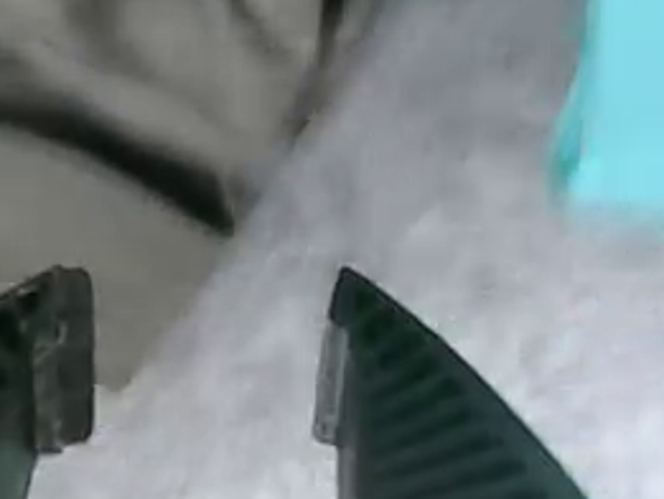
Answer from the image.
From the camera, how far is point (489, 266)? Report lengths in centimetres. Around 21.1 centimetres.
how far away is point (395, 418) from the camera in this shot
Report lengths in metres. Close to 0.113 metres.
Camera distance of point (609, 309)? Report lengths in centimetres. Maybe 21.8 centimetres.
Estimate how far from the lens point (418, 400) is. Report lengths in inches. Maybe 4.5 inches.
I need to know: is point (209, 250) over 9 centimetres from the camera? Yes.
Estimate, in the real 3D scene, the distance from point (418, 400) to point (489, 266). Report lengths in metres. It comes to 0.098 metres.
